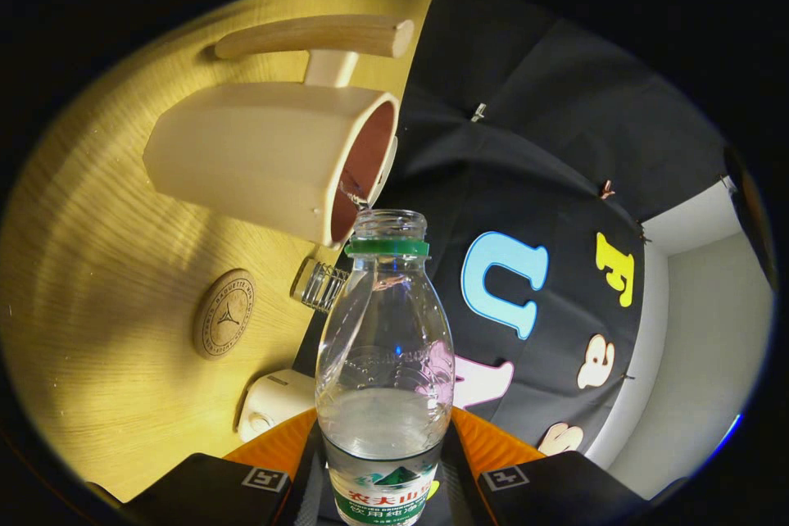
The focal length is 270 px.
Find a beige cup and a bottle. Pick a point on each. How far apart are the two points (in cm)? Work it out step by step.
Beige cup: pixel (253, 145), depth ≈ 5.1 cm
Bottle: pixel (384, 352), depth ≈ 9.4 cm
Difference in the image plane ≈ 7.4 cm
Depth difference = 9.4 - 5.1 = 4.3 cm
Distance = √(difference in the image plane² + depth difference²) = √(7.4² + 4.3²) = 8.6 cm
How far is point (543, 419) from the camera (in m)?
0.71
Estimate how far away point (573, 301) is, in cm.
77.9
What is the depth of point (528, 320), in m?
0.74
